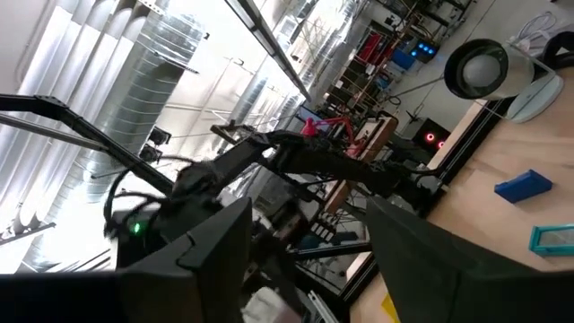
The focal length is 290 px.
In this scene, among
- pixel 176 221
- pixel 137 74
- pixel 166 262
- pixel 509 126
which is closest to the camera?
pixel 166 262

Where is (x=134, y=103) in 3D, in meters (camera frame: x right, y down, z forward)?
(-1.341, -0.490, 2.562)

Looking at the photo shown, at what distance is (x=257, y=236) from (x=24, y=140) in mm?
2302

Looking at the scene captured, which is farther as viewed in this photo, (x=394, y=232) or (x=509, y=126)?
(x=509, y=126)

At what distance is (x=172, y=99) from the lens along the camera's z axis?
137.60 inches

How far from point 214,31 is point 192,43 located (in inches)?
31.86

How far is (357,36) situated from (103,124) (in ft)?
13.29

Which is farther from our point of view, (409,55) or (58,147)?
(409,55)

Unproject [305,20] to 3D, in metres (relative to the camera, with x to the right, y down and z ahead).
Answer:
(0.319, -2.280, 4.768)

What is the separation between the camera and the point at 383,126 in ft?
6.39

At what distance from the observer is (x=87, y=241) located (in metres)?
2.98

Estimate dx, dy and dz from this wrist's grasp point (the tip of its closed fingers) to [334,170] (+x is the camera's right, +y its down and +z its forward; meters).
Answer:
(0.097, 0.007, 0.532)

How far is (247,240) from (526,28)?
2.664 ft

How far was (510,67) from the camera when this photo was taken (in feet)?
1.64

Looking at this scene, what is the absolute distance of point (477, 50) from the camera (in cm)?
54.3

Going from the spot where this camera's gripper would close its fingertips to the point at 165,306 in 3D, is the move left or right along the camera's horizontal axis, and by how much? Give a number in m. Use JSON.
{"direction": "left", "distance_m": 0.029}

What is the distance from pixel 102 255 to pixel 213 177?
11.816ft

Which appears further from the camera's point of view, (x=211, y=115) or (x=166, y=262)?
(x=211, y=115)

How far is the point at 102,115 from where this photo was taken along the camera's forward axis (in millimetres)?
2338

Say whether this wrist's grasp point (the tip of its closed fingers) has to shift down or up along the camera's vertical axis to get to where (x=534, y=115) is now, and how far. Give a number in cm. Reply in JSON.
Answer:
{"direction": "up", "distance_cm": 10.0}

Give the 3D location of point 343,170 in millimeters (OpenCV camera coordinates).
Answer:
(127, 26, 647)

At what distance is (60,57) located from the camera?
1758 mm

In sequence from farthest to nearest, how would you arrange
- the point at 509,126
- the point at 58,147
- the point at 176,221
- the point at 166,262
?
the point at 58,147 → the point at 509,126 → the point at 176,221 → the point at 166,262

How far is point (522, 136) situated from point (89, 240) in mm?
3616

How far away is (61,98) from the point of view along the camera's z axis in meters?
1.85

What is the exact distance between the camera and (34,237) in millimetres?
2329

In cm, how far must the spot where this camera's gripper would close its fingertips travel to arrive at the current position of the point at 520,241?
44.1
